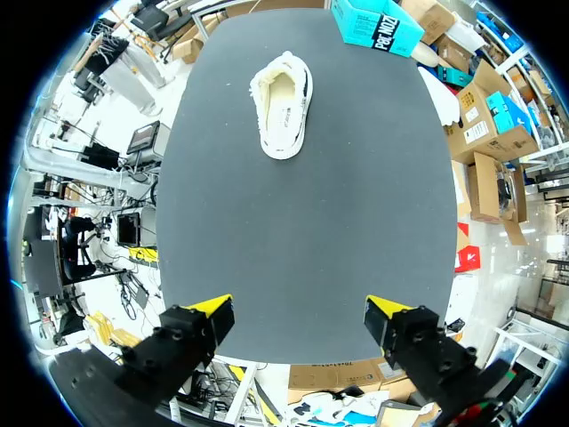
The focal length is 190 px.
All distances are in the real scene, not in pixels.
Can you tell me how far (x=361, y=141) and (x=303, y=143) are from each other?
11.5 centimetres

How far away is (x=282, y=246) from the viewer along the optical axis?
0.326 metres

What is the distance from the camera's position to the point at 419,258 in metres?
0.320

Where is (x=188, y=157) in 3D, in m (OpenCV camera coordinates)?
(-0.233, -0.149, 0.335)

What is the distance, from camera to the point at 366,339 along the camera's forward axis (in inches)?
12.60

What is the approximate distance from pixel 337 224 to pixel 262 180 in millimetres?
156

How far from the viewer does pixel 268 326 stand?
325mm

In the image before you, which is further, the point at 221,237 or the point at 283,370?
the point at 283,370

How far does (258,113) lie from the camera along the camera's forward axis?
272mm

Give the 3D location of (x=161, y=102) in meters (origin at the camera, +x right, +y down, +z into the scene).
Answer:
(-1.339, -1.230, 1.162)

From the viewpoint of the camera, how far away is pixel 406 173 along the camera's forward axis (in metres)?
0.323

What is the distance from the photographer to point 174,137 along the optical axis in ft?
1.106

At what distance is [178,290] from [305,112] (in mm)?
458

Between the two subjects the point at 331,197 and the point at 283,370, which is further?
the point at 283,370

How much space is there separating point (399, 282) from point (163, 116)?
2.010 meters

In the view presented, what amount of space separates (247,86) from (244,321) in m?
0.514

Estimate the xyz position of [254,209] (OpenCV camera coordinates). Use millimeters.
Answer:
(-75, -31, 328)

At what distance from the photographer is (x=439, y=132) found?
0.323 m

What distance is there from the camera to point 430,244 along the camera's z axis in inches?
12.59

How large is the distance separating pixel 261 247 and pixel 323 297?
0.144 metres

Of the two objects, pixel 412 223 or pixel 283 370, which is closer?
pixel 412 223
